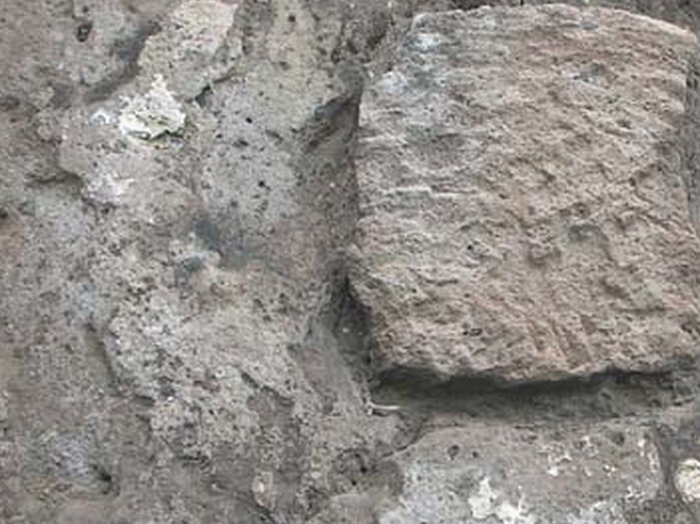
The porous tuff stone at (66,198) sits 1.42 metres from the camera.
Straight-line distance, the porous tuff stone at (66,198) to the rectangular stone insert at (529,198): 0.26 metres.
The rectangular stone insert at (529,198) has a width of 0.18 metres.
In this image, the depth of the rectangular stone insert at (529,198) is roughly 1.42 metres.
